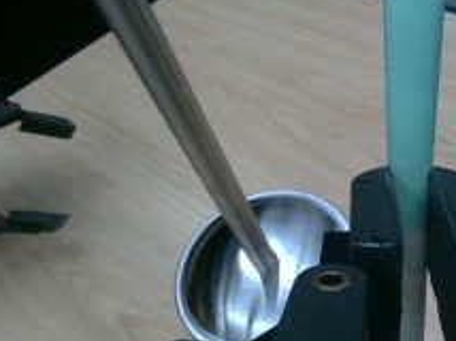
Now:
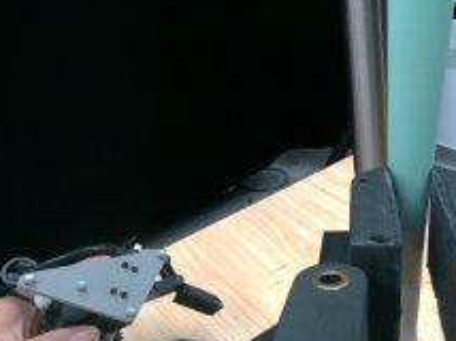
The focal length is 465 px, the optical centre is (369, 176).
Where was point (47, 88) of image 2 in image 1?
out of view
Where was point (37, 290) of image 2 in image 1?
out of view
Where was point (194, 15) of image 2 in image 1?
out of view
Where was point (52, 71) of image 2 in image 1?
out of view
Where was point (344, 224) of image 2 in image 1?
[209, 38]
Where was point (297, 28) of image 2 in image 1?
out of view
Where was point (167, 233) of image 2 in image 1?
hidden
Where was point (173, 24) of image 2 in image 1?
out of view
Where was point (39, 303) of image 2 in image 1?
out of view
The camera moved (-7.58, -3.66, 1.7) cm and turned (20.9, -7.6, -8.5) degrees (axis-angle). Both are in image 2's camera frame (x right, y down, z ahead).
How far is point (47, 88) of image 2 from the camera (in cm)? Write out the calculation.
In image 1: out of view, so can't triangulate
Depth by eye ≈ 115.6 cm
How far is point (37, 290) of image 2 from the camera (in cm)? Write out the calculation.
In image 1: out of view, so can't triangulate
Depth by eye ≈ 29.5 cm
